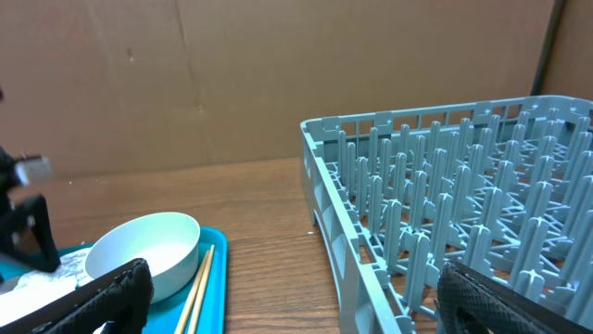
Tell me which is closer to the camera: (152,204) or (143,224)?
(143,224)

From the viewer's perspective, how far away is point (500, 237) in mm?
340

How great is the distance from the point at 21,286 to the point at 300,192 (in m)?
0.371

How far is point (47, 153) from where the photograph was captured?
602 mm

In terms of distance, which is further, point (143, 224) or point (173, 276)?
point (143, 224)

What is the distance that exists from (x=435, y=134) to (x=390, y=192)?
117 mm

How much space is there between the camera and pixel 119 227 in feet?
1.183

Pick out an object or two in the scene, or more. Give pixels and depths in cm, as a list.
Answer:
- dish rack [463, 186]: 34.5 cm

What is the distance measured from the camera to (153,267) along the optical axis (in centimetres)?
36.0

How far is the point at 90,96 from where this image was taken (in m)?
0.558

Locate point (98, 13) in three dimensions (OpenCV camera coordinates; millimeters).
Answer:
(-326, -254, 497)

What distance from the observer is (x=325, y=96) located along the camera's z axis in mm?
583

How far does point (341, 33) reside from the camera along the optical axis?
0.535 meters

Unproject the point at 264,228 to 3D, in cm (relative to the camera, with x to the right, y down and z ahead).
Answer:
(-4.1, 8.8, 42.3)

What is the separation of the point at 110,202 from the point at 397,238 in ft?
1.579

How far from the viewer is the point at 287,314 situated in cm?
29.5

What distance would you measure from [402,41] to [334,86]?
14.6 cm

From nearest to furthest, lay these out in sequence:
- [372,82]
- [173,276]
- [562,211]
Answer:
[173,276] → [562,211] → [372,82]
